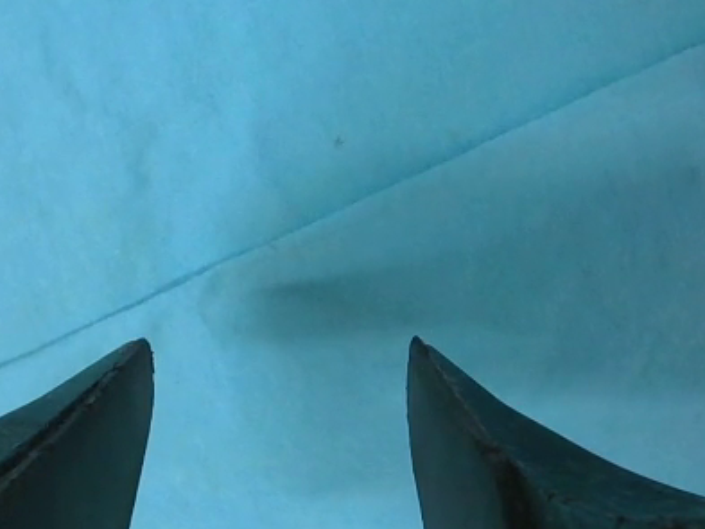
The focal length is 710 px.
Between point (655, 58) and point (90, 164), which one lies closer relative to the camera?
point (655, 58)

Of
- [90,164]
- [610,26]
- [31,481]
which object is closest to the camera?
[31,481]

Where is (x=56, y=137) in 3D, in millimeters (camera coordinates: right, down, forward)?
(-73, -32, 170)

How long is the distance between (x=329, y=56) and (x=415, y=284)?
56mm

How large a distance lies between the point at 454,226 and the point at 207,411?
83mm

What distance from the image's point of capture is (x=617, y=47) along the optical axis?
0.490ft

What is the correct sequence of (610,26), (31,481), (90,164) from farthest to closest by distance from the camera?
(90,164), (610,26), (31,481)

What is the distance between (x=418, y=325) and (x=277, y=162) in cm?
5.2

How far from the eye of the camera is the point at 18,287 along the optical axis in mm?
184

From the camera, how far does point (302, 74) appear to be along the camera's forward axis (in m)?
0.158

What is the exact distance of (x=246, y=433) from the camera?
0.619 feet

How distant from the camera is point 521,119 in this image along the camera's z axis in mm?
156

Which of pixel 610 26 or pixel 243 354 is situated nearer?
pixel 610 26

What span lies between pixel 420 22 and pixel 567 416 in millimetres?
100

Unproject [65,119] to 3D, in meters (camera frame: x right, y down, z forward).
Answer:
(-0.070, -0.036, 0.168)

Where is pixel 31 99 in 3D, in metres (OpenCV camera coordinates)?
(-0.079, -0.041, 0.168)

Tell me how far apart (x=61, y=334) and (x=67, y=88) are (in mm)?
66

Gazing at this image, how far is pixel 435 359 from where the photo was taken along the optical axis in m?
0.132

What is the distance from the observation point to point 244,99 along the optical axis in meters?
0.162

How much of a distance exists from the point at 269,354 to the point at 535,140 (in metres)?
0.082

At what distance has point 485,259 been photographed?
0.545ft

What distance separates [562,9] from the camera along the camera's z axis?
0.148 metres
